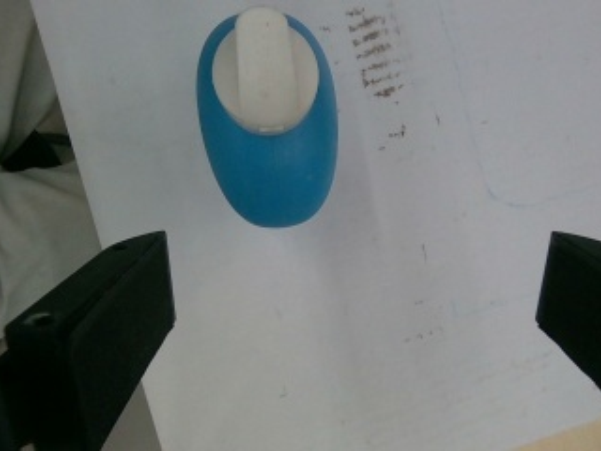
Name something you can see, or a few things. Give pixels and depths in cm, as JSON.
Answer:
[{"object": "white cap", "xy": [263, 64], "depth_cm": 11.8}]

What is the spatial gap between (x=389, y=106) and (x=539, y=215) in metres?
0.153

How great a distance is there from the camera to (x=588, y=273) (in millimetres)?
77

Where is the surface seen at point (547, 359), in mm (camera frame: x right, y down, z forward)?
(207, 112, 331)

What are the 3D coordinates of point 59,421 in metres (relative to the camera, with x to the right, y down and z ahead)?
(-0.037, 0.030, 0.063)

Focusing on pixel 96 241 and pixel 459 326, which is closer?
pixel 459 326

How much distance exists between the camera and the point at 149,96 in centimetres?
30.6

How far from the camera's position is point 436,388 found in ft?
1.069

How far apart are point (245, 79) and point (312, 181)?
0.050m

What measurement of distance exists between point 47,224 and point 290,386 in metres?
0.311

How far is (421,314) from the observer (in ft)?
1.061

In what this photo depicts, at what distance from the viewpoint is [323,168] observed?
0.519ft

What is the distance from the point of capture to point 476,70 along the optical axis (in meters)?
0.320

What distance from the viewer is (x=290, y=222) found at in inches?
6.77

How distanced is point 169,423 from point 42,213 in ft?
0.885

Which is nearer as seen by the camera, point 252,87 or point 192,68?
point 252,87

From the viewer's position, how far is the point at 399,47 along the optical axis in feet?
1.036
